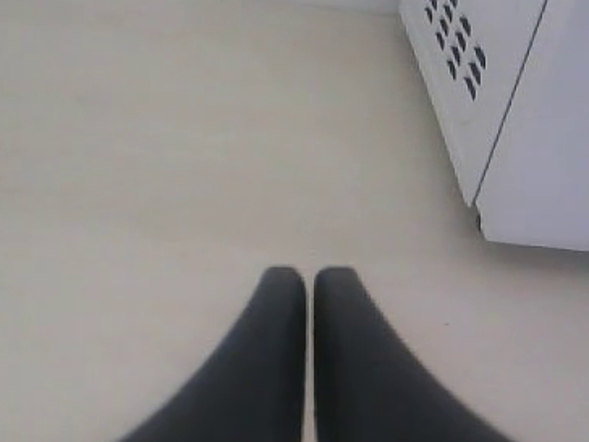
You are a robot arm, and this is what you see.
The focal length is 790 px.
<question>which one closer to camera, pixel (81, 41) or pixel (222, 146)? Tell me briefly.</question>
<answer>Looks like pixel (222, 146).</answer>
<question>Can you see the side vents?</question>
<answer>Yes.</answer>
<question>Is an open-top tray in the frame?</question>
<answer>No.</answer>
